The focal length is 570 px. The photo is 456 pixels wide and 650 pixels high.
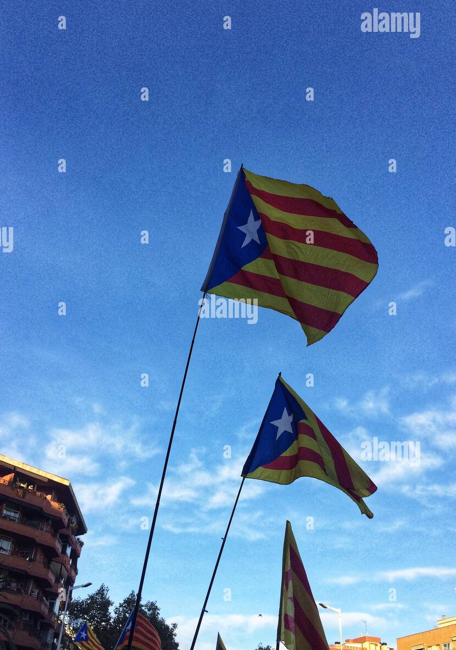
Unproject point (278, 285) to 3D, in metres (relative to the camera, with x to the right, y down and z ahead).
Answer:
(0.74, -0.58, 8.38)

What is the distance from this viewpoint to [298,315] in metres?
8.25

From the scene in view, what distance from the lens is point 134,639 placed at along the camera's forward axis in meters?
21.4

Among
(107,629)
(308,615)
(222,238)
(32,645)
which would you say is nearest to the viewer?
(222,238)

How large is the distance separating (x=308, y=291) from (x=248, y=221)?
141 cm

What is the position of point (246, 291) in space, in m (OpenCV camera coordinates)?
(0.27, -0.48, 8.22)

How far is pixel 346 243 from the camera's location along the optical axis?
28.1 ft

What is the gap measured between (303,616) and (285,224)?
277 inches

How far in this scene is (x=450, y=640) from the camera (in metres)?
54.1

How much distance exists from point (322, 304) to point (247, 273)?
1171 mm

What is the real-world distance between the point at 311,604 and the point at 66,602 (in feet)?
166

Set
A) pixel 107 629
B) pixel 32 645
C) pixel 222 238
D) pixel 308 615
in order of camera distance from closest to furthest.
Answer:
pixel 222 238
pixel 308 615
pixel 32 645
pixel 107 629

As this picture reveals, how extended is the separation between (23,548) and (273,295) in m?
46.1

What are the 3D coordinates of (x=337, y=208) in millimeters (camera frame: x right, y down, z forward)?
(1646, -1762, 8663)

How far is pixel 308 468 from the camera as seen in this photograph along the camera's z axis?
409 inches

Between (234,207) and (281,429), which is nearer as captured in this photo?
(234,207)

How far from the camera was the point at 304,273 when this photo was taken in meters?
8.44

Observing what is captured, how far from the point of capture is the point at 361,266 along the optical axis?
27.9ft

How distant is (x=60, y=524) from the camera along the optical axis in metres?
50.7

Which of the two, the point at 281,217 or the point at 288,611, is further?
the point at 288,611

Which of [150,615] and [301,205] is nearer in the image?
[301,205]

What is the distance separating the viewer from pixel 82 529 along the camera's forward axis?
6363 centimetres

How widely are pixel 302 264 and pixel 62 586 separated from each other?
54.7m
